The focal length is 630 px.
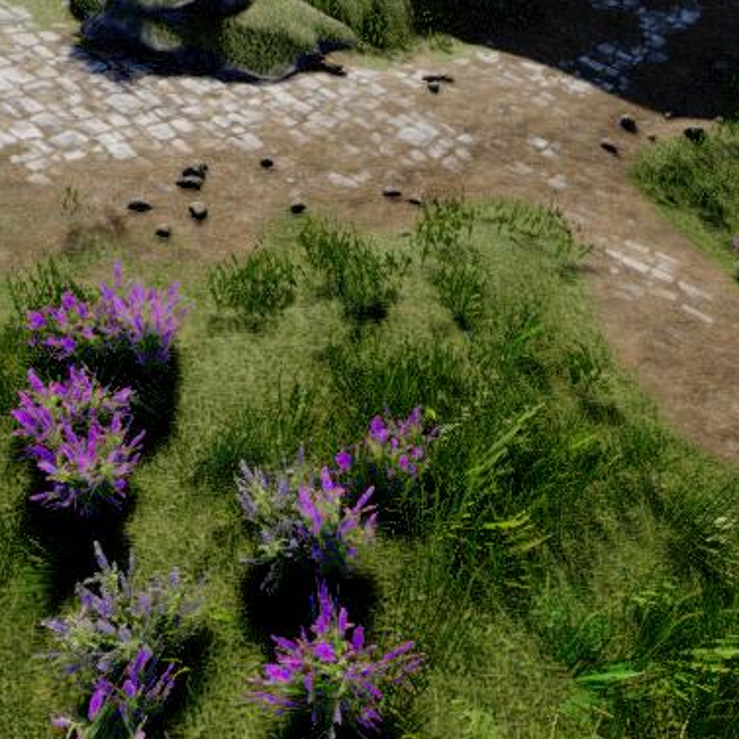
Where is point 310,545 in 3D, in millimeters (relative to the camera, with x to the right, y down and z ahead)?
(-321, 990, 3868)

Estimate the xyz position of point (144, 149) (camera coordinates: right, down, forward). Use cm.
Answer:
(-270, -268, 751)

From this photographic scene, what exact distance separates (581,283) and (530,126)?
4356 millimetres

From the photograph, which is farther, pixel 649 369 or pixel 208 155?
pixel 208 155

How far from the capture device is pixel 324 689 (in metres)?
3.25

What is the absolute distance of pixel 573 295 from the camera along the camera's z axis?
20.7 ft

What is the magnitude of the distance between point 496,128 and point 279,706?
8.51 metres

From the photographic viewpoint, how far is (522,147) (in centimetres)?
923

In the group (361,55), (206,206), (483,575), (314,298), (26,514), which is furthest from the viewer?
(361,55)

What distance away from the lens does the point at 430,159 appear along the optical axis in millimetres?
8649

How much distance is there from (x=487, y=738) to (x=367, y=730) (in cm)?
58

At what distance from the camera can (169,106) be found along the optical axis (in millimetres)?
8244

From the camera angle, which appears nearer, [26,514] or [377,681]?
[377,681]

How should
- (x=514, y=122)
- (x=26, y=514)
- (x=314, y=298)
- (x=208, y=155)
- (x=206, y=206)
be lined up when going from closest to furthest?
(x=26, y=514)
(x=314, y=298)
(x=206, y=206)
(x=208, y=155)
(x=514, y=122)

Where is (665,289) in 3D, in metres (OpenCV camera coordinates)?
(3.32, -0.92, 6.71)

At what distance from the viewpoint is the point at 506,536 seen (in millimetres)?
4164

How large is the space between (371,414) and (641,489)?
2.08 metres

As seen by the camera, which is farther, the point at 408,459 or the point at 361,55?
the point at 361,55

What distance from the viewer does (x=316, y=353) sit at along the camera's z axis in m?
5.47

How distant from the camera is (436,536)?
3.63 meters

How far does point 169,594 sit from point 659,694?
266 cm

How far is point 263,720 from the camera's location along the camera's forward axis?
3.36 m

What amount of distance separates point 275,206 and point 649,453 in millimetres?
4885
